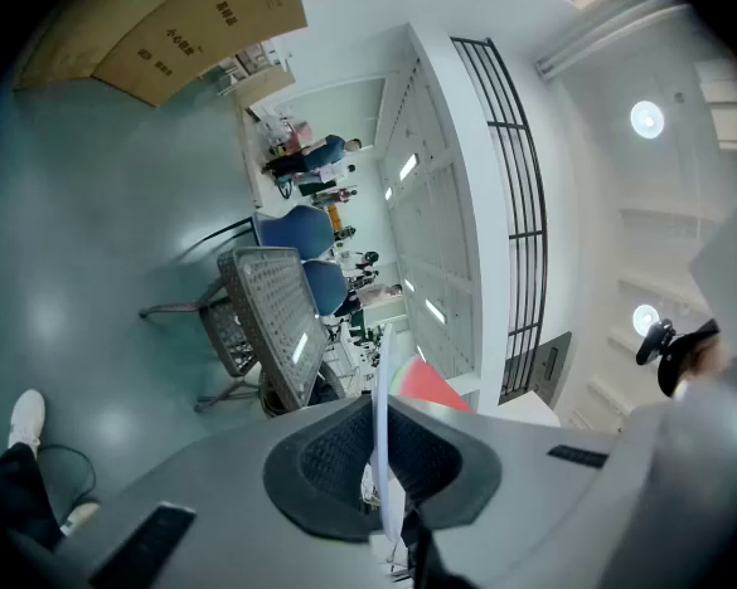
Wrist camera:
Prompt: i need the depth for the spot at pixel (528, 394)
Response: 9.1 ft.

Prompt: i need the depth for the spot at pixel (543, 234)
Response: 6.9 ft.

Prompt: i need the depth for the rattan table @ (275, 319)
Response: 2.2 ft.

